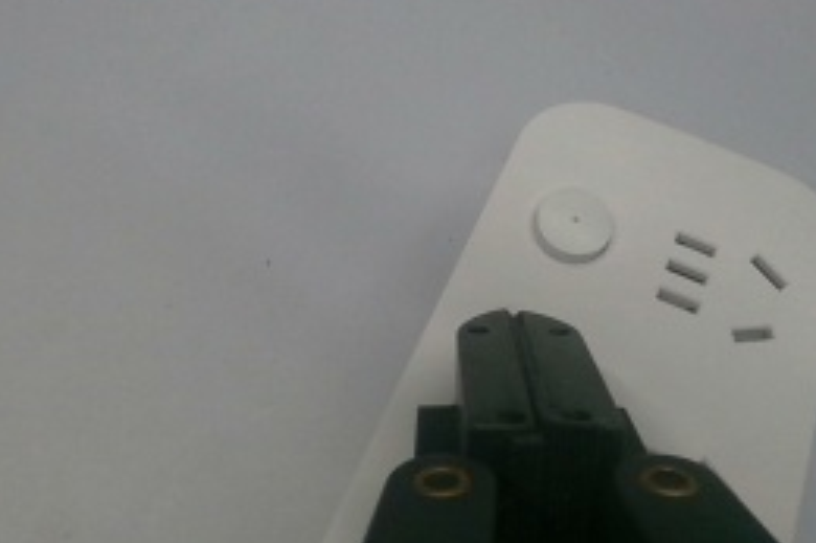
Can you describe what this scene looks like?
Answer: A dark gripper with its two fingers closed together reaches over a pale panel with rounded corners. The panel has a raised round knob or button and some narrow slots, and it lies against a plain grey surface.
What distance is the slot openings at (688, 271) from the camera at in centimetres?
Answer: 12.4 cm.
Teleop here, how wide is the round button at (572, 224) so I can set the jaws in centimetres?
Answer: 1.5 cm.
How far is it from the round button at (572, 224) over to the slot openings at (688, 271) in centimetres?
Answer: 2.3 cm.
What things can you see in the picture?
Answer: A dark gripper, a pale panel, a round knob or button, narrow slots and a plain grey surface
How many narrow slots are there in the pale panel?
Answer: Five
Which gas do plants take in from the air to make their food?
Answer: Carbon dioxide
